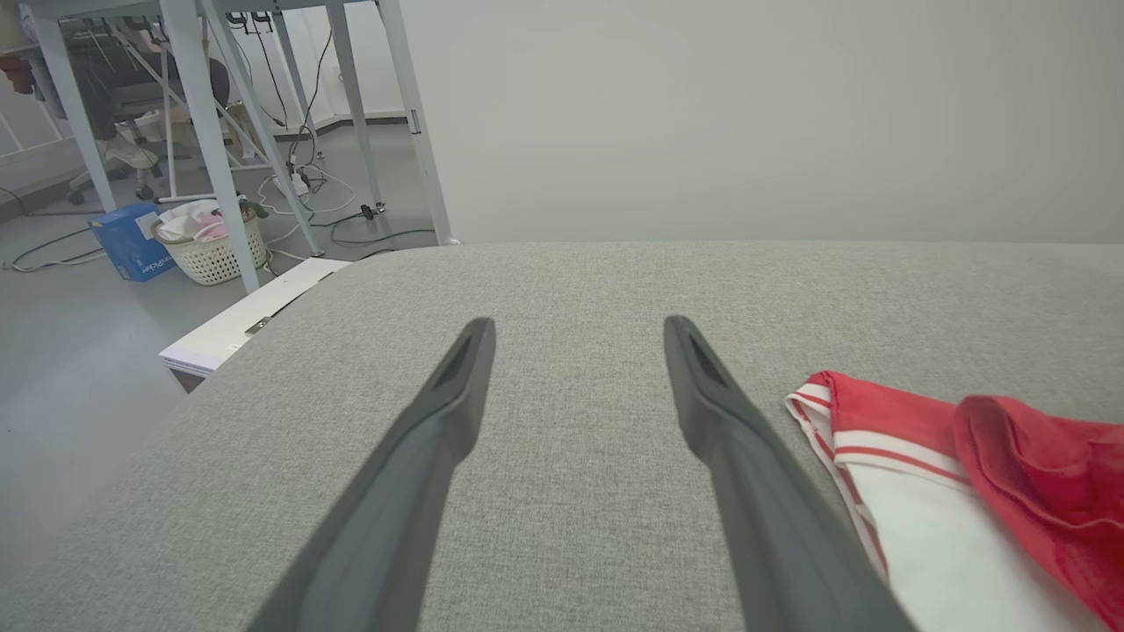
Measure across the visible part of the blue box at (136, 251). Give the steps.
True size ≈ 23.1 cm
Edge pixels: (120, 208), (147, 279)
Apparent size = √((147 - 120)² + (279 - 208)²) = 76 px
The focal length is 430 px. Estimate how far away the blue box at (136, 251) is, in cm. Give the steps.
Depth = focal length · true size / apparent size = 430 · 23.1 / 76 = 130.7 cm
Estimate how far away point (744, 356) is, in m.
0.276
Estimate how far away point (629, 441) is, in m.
0.232
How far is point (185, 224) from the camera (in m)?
1.164
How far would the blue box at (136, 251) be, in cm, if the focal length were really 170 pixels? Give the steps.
Depth = focal length · true size / apparent size = 170 · 23.1 / 76 = 51.7 cm
